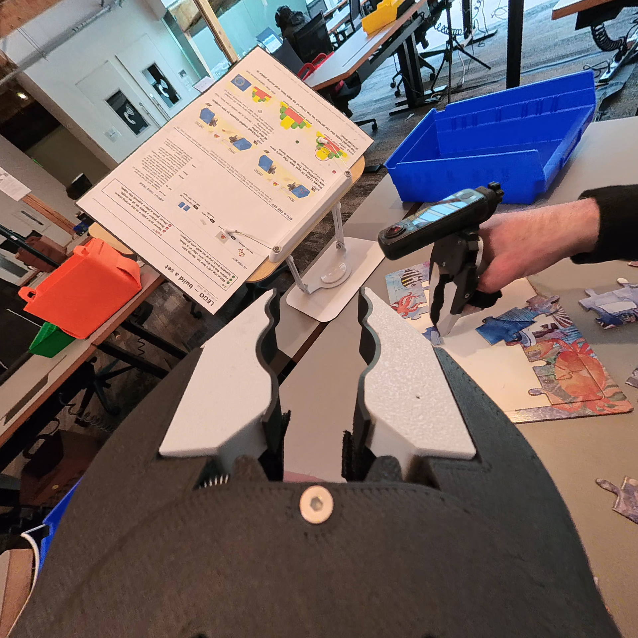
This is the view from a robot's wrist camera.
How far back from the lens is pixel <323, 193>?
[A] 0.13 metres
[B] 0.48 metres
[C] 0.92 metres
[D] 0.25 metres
B
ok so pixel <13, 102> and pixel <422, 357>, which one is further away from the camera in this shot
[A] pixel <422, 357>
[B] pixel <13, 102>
B
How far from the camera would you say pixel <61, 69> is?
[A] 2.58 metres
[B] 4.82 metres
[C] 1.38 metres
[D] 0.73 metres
B
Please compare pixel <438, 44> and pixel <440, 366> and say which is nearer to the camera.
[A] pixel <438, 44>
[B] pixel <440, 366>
B
